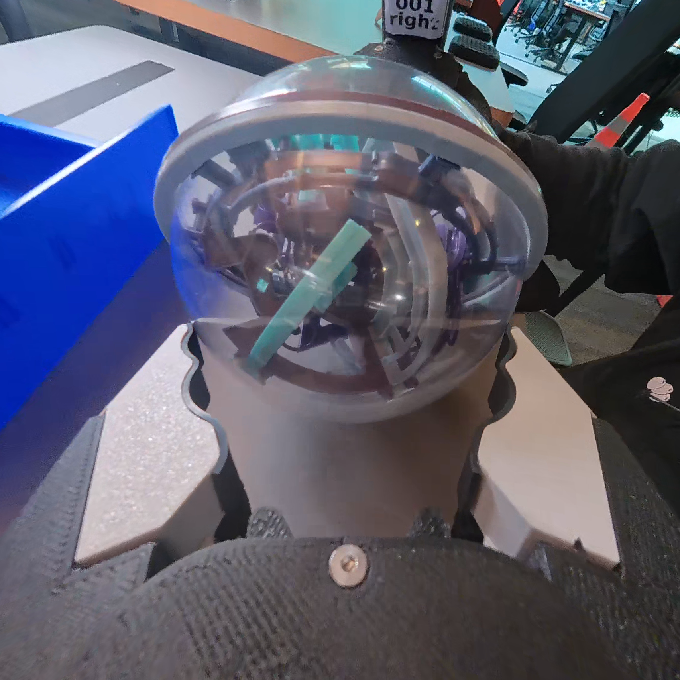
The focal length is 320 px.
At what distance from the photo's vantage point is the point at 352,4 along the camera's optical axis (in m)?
0.909

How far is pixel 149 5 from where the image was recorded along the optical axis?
1.904ft

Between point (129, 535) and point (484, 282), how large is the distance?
0.113m

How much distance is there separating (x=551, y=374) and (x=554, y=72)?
7.068 m

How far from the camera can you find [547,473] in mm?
66

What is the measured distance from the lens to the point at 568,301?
2.554ft

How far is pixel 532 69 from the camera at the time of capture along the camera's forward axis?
181.75 inches

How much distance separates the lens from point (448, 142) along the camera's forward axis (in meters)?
0.080

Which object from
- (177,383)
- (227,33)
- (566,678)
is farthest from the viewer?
(227,33)

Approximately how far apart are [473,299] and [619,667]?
0.089 meters

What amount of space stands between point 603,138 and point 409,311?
2.421 m

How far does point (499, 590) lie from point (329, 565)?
2.6cm

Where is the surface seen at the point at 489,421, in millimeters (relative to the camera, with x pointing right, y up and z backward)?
(38, -21, -80)

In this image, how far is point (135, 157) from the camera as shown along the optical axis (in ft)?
0.756

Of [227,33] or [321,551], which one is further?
[227,33]

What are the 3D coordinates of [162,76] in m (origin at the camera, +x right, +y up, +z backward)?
(-0.275, 0.411, -0.525)

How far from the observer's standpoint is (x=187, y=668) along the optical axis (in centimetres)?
4.0

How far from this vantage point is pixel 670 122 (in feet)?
10.639

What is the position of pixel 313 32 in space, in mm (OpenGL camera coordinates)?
(-45, 574, -619)

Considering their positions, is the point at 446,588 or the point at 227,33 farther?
the point at 227,33

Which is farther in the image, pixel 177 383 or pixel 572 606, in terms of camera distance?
pixel 177 383

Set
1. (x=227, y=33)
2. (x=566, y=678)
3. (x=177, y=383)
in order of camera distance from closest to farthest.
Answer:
(x=566, y=678), (x=177, y=383), (x=227, y=33)

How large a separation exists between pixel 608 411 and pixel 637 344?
78mm
